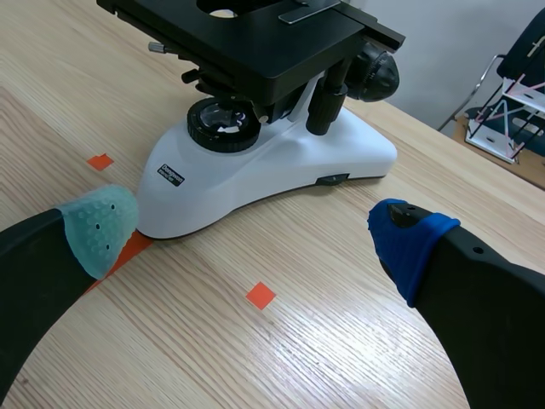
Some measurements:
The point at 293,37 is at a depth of 20 centimeters.
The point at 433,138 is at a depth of 51 centimeters.
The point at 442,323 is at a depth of 9 centimeters.
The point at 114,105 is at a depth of 39 centimeters.
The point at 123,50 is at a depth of 47 centimeters.
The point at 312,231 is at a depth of 34 centimeters.
